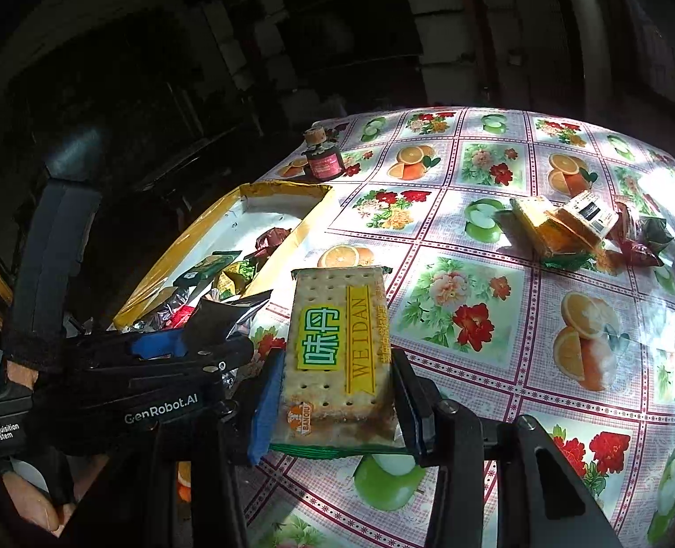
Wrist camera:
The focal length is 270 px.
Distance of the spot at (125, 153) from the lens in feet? About 6.8 feet
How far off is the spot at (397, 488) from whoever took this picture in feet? About 0.4 feet
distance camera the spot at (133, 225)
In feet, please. About 7.4 feet
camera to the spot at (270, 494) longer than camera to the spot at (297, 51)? No
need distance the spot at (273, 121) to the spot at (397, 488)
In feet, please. About 10.5 feet
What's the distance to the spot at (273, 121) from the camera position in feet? About 8.7 feet
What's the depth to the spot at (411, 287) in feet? About 0.8 feet
